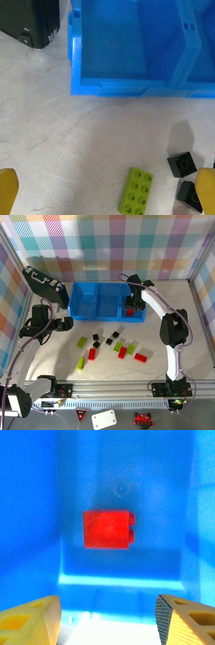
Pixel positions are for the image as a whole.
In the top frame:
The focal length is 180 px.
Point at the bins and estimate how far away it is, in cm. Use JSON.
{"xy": [114, 46], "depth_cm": 33.1}
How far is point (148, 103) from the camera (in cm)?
31.5
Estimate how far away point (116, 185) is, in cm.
26.5
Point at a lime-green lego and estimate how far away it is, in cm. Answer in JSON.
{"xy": [135, 190], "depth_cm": 24.9}
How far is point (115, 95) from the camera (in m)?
0.278
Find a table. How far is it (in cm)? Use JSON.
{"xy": [107, 197], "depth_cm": 25.7}
